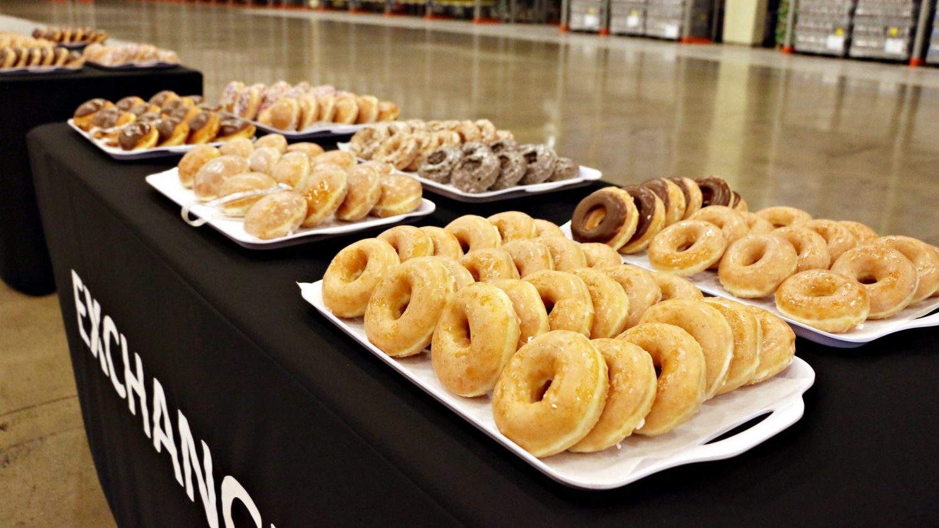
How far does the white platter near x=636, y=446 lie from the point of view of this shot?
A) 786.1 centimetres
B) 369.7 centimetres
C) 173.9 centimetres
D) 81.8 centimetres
D)
